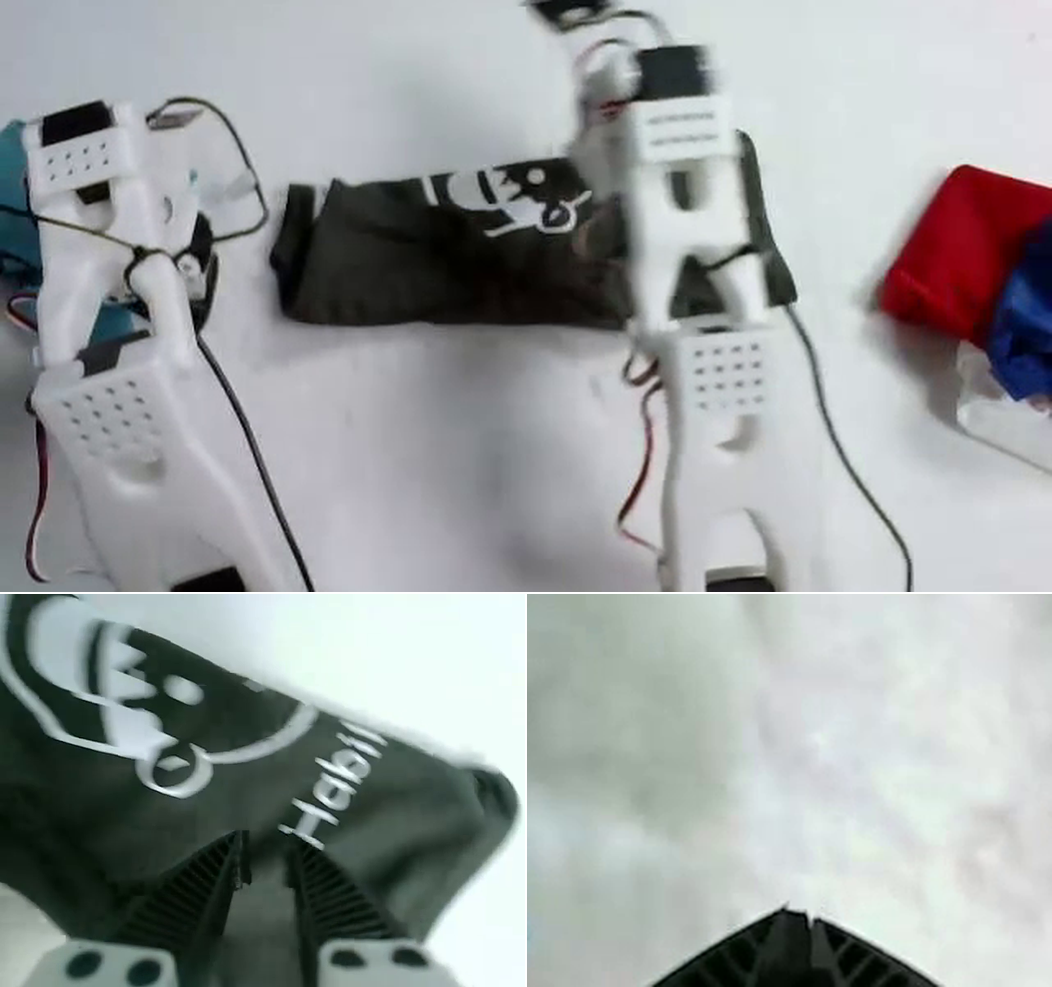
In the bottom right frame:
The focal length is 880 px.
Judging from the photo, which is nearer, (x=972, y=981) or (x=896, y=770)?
(x=896, y=770)

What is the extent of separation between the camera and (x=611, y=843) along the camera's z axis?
135mm

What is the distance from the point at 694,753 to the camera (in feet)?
0.41

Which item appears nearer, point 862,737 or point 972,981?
point 862,737

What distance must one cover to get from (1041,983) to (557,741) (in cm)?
9.6

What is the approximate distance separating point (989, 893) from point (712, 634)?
0.213 ft

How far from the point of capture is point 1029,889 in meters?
0.14

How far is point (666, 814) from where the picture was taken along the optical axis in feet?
0.43

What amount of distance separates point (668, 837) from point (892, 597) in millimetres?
50

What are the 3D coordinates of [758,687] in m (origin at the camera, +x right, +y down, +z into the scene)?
(-0.004, -0.014, 0.118)

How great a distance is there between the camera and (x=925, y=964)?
0.16m

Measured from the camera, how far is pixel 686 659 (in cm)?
11.5

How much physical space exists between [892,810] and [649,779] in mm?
36

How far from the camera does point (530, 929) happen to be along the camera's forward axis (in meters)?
0.15

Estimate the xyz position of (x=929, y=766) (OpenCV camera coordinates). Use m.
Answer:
(0.020, -0.003, 0.128)

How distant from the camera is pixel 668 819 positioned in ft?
0.43

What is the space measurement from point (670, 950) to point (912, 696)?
62 millimetres

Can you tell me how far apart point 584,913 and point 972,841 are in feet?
0.21

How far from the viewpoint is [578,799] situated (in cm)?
12.9

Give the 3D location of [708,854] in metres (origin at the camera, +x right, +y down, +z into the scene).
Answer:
(-0.012, 0.010, 0.137)
